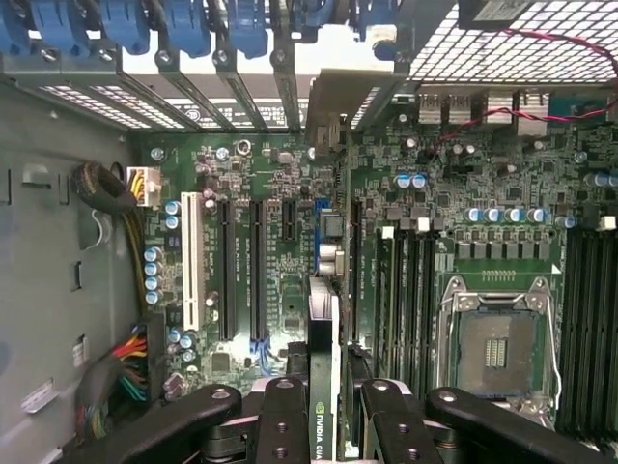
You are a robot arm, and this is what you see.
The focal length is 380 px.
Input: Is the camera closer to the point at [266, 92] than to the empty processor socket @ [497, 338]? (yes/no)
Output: Yes
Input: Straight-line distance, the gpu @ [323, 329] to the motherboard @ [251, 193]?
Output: Approx. 13.6 centimeters
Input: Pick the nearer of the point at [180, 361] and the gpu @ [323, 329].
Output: The gpu @ [323, 329]
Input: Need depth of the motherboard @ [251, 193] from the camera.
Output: Approx. 24.5 centimeters
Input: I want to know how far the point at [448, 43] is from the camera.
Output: Approx. 15.4 centimeters
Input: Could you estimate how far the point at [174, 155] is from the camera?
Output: Approx. 24.3 centimeters
